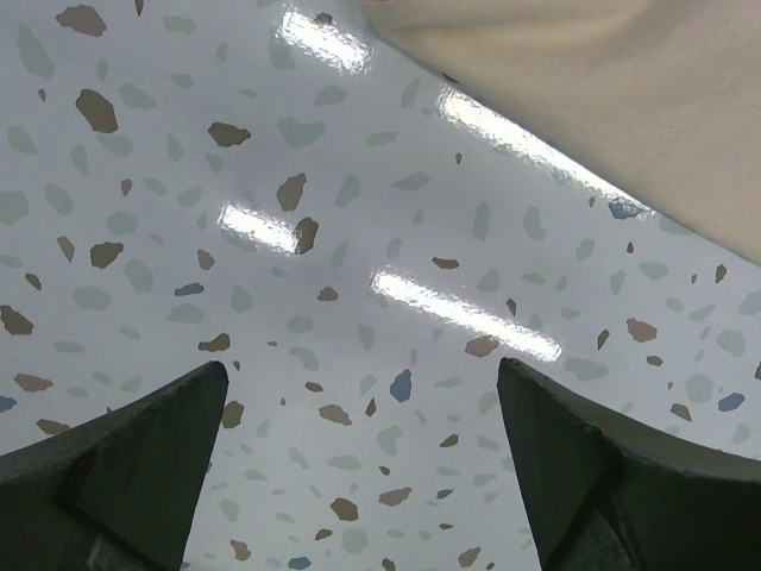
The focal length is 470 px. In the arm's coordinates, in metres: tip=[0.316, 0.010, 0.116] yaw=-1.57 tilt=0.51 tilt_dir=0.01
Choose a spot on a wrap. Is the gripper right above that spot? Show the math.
Wrap: at (618, 95)
Where the gripper would land: (370, 272)
Gap right in the picture ≈ 0.110 m
Gap up in the picture ≈ 0.088 m
Picture right, in the arm's axes = (cos(yaw), sin(yaw)) = (cos(-1.57), sin(-1.57)) = (0.001, -1.000)
Picture up, in the arm's axes = (-sin(yaw), cos(yaw)) = (1.000, 0.001)
Move = gap right * picture right + gap up * picture up = 0.110 * (0.001, -1.000) + 0.088 * (1.000, 0.001) = (0.088, -0.110) m
Goal = tip + move = (0.316, 0.010) + (0.088, -0.110) = (0.404, -0.100) m
Distance to move = sqrt(0.088^2 + (-0.110)^2) = 0.141 m
Lined up (within 0.02 m)? 0.141 >= 0.02, so no
